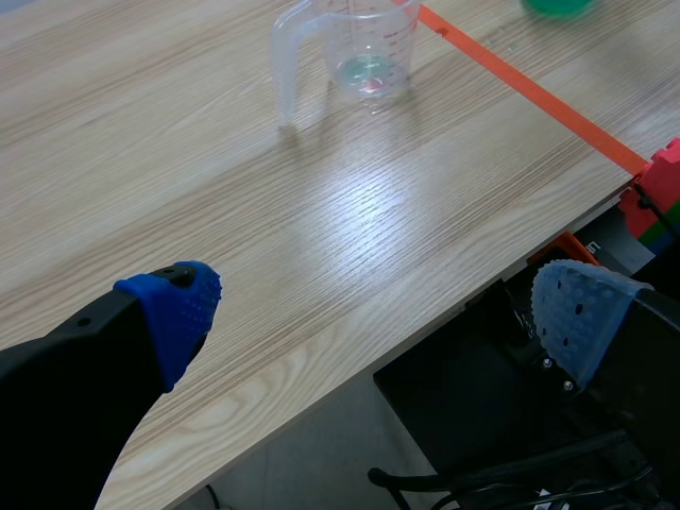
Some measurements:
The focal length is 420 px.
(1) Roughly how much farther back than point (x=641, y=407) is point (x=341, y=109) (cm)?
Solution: I'd say 29.6 cm.
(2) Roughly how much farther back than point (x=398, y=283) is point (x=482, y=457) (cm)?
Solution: I'd say 15.5 cm.
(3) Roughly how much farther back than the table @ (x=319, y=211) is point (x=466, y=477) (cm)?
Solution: I'd say 9.5 cm.
